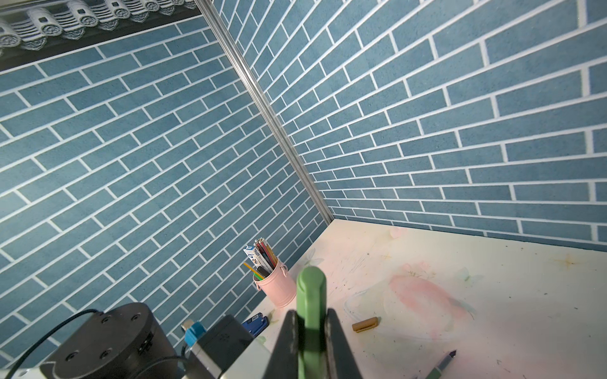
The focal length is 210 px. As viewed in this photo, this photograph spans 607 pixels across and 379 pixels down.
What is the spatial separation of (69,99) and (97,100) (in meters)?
0.051

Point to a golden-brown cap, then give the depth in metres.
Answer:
[364,324], 0.468 metres

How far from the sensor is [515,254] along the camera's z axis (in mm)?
426

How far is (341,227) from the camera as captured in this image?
0.835m

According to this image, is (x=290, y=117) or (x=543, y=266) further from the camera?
(x=290, y=117)

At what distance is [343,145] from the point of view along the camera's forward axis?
25.45 inches

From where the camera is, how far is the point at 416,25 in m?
0.363

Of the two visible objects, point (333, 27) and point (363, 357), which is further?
point (333, 27)

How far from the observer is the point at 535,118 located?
12.91 inches

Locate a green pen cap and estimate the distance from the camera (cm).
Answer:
(310,288), 8.6 cm

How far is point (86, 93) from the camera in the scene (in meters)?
0.543

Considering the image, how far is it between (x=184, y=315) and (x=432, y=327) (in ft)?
2.212

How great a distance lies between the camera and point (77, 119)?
20.98 inches

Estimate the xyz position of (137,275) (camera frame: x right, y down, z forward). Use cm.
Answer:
(-47.1, 20.5, 59.4)

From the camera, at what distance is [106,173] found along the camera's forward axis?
56.0 cm

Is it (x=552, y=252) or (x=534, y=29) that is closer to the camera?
(x=534, y=29)

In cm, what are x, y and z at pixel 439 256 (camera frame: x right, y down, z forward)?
(32.0, 13.4, 51.4)

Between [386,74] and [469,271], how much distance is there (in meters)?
0.422

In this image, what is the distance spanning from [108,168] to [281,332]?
2.343 feet
